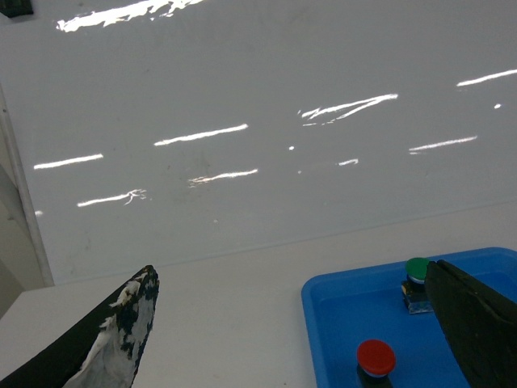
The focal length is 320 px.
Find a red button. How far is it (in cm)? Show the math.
Pixel: (376, 356)
Edge pixels: (357, 358), (394, 358)
Span in the image = 394 − 357 = 37 px
True span ≈ 3.7 cm
Depth = focal length × true span ÷ span in the image = 320 × 3.7 ÷ 37 = 32.0 cm
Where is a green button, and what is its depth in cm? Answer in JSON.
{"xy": [415, 266], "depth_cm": 42.5}
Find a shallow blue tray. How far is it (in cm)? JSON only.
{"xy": [354, 306], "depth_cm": 47.7}
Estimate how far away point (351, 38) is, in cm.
59.9
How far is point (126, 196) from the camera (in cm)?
64.4
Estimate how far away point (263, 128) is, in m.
0.623
